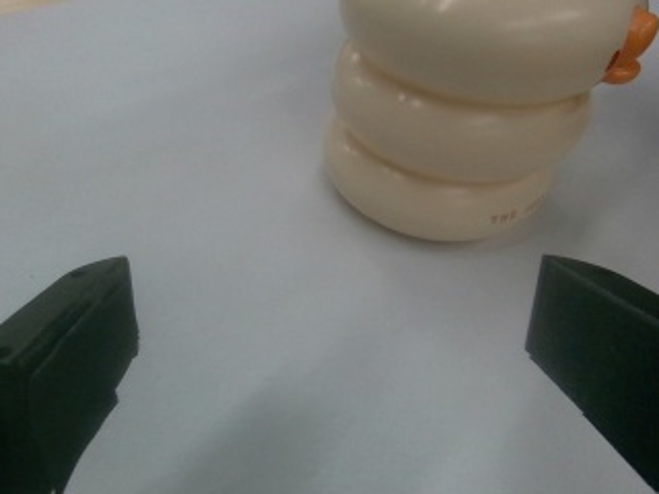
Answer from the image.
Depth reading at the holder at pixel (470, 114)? 15 centimetres
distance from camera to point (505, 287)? 19 centimetres
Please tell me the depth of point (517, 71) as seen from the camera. 14 centimetres
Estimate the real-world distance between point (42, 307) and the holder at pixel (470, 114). 14 centimetres
